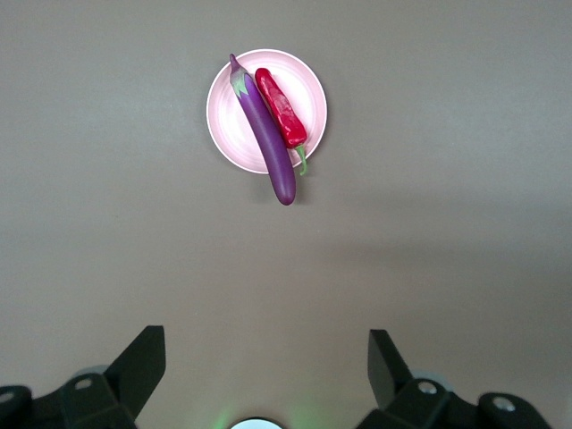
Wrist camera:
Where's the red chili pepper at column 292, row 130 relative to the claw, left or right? Right
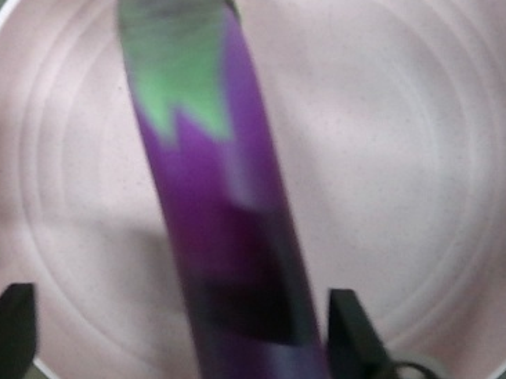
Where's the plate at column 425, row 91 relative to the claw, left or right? Right
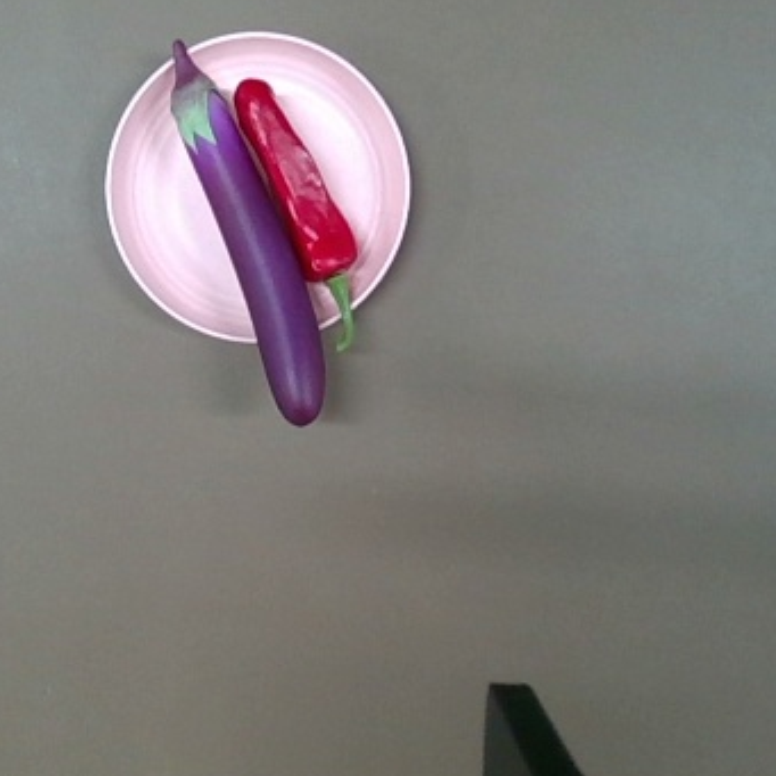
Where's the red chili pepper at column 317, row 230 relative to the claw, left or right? Right
